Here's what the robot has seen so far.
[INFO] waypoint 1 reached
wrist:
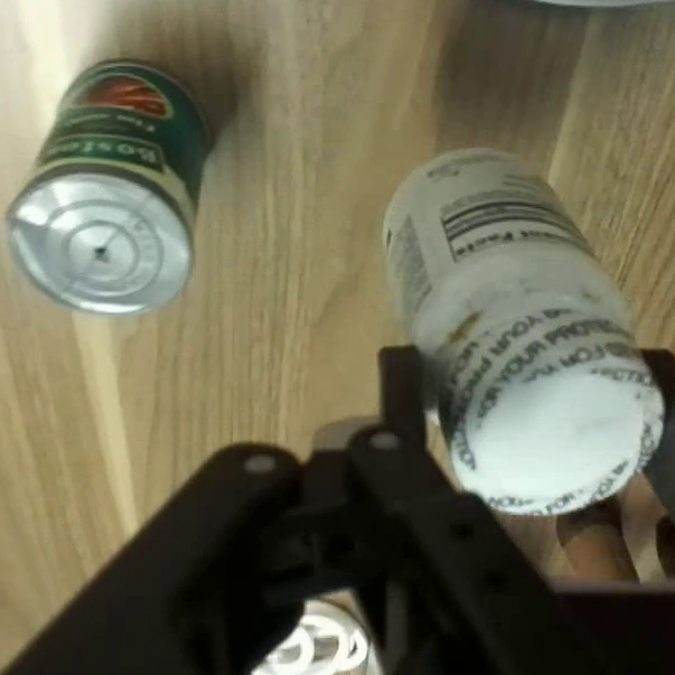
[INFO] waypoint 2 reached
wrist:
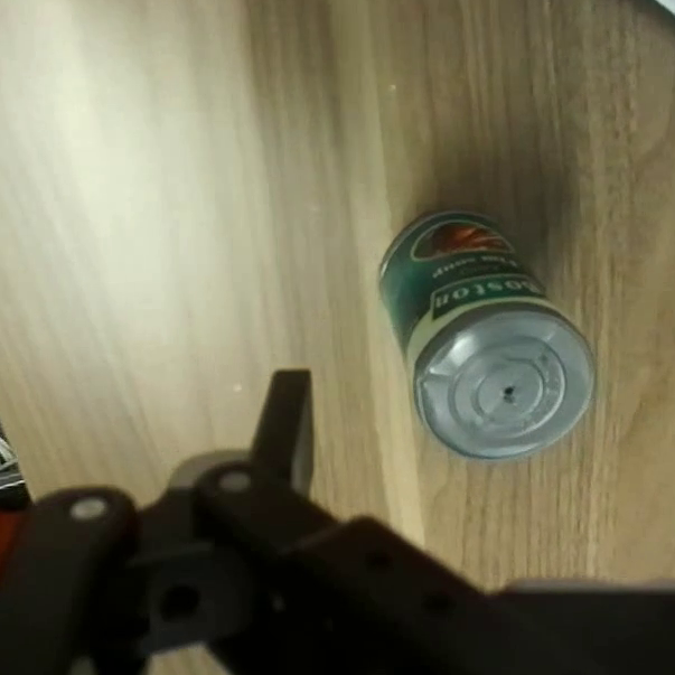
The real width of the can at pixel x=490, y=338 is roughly 0.041 m.
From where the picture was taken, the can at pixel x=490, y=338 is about 0.193 m away.
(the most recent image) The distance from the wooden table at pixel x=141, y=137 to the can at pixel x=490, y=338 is 0.109 m.
